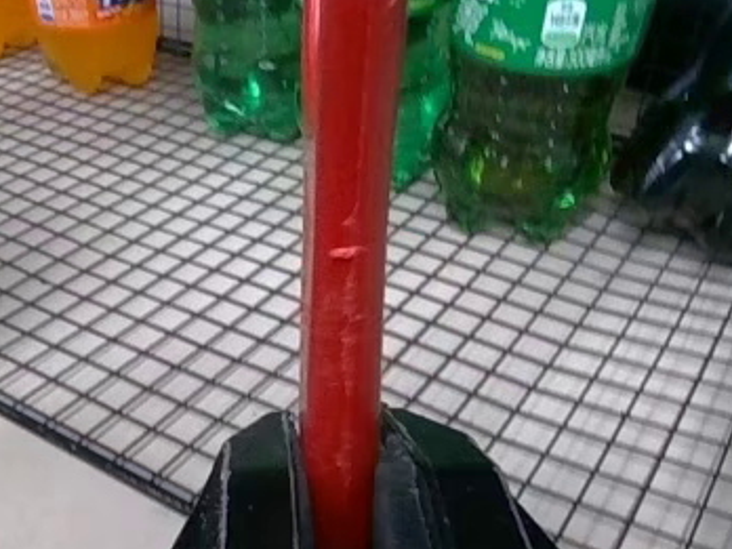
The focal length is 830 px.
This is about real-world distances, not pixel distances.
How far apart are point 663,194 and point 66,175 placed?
0.22 meters

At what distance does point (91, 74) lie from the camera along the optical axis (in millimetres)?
391

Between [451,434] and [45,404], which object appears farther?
[45,404]

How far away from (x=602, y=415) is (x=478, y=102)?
111 mm

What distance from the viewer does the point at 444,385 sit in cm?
23.9

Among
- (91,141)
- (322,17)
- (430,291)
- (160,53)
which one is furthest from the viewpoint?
(160,53)

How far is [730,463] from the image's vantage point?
0.22 m

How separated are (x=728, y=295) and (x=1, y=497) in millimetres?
233

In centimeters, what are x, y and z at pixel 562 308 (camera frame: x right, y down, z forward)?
(6.2, 1.1, 27.6)

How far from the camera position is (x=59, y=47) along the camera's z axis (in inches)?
15.13

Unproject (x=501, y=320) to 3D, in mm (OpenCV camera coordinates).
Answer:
(42, 15, 268)

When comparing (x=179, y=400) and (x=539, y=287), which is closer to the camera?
(x=179, y=400)

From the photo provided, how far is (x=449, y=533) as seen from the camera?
71 millimetres

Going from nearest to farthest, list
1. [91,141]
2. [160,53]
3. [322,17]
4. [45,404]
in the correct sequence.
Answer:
[322,17], [45,404], [91,141], [160,53]

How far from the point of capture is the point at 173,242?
0.29 metres

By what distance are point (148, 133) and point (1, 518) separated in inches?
8.67

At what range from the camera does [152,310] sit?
0.26m

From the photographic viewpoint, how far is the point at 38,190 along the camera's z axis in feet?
1.05

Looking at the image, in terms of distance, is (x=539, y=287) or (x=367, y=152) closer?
(x=367, y=152)

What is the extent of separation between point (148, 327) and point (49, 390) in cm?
3.8

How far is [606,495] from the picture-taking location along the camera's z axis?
0.21m

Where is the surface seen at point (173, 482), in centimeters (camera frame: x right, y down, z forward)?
(-4.8, 5.2, 19.9)

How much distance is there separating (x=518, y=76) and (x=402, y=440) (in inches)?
8.01
